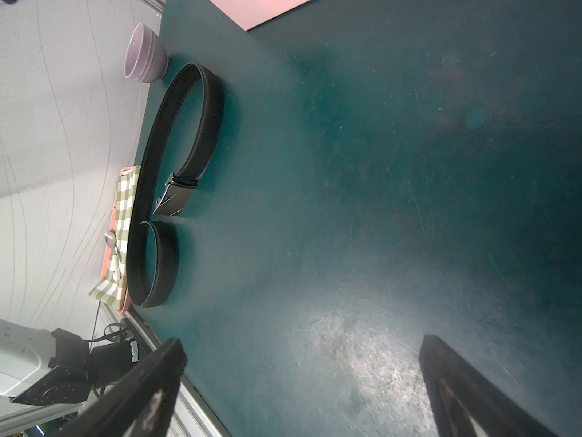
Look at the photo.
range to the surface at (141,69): 54.2 centimeters.
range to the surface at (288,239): 26.9 centimeters.
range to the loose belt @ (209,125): 38.1 centimeters.
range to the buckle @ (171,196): 41.9 centimeters.
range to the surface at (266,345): 26.9 centimeters.
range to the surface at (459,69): 18.1 centimeters.
